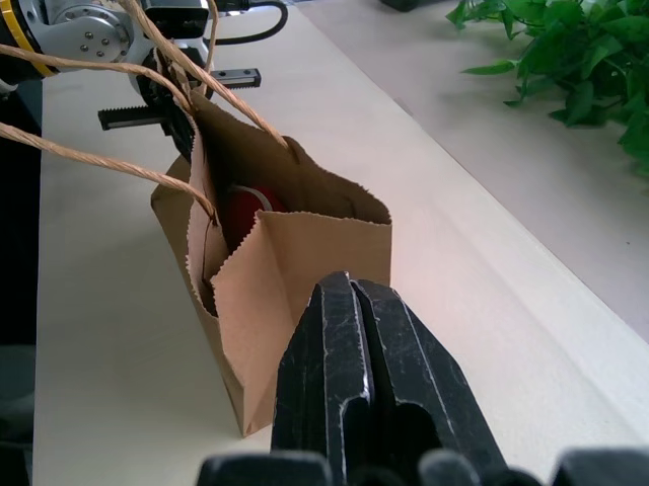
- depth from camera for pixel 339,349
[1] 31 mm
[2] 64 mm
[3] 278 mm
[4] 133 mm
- 2
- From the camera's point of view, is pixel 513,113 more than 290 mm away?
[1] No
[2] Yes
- 2
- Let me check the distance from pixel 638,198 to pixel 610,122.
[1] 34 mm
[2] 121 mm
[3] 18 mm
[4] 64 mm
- 2
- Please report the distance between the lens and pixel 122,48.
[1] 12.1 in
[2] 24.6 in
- 1
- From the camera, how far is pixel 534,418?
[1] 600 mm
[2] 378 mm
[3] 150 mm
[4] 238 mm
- 4
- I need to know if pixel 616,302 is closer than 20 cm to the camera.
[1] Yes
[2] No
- 2
